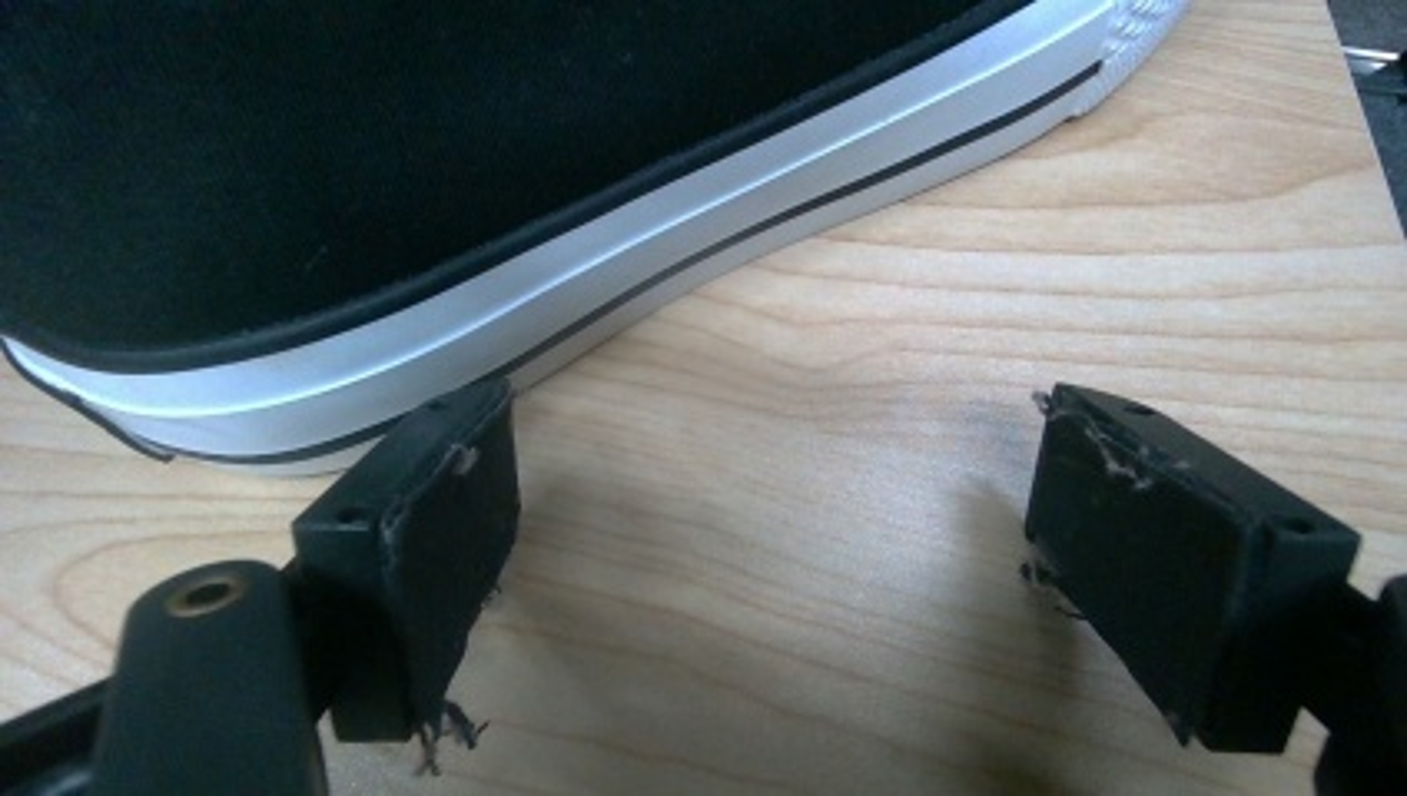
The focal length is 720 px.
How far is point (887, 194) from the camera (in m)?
0.13
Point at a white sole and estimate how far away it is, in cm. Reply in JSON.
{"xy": [280, 412], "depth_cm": 8.9}
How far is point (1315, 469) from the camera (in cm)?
10.9
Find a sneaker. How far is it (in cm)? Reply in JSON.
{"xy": [353, 203], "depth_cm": 7.9}
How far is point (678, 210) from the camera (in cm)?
10.2
